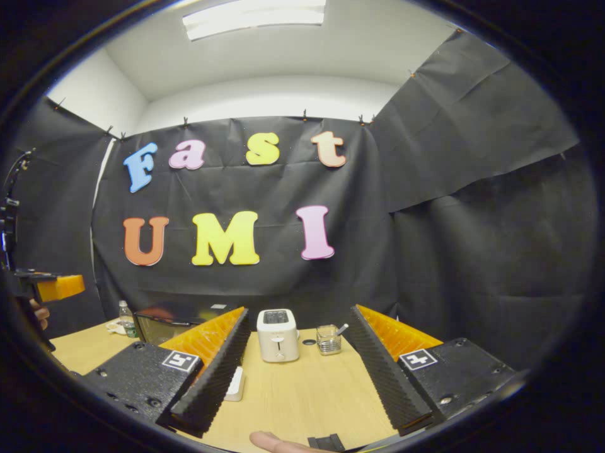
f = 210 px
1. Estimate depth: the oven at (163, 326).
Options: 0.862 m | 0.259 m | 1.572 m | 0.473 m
0.473 m
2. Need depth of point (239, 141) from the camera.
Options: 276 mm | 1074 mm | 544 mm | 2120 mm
1074 mm
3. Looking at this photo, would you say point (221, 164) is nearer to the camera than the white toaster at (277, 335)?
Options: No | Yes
No
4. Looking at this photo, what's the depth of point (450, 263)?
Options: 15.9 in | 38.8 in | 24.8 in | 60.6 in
24.8 in
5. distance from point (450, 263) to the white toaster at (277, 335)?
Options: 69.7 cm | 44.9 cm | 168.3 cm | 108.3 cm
69.7 cm
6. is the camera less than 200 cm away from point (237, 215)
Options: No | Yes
Yes
